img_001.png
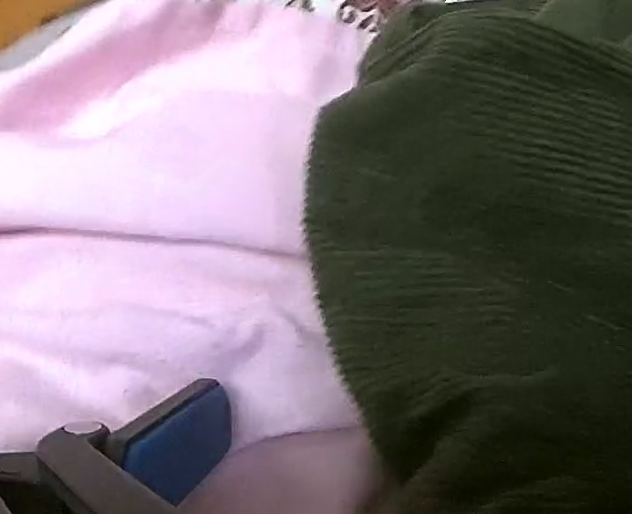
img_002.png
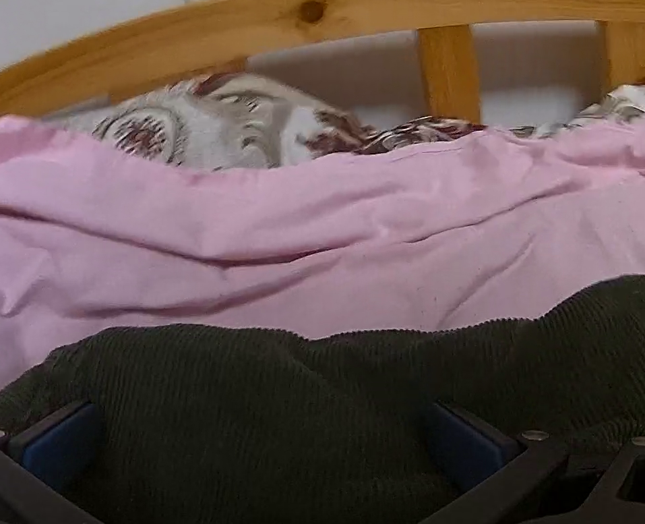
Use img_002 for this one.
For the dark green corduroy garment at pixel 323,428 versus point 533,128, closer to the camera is the dark green corduroy garment at pixel 323,428.
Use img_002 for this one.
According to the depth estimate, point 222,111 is 35.9 cm from the camera.
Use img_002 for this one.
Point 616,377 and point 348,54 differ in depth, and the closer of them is point 616,377.
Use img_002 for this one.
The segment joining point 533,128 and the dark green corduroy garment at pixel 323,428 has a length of 38.2 cm.
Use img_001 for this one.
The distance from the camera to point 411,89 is 15.1 cm.
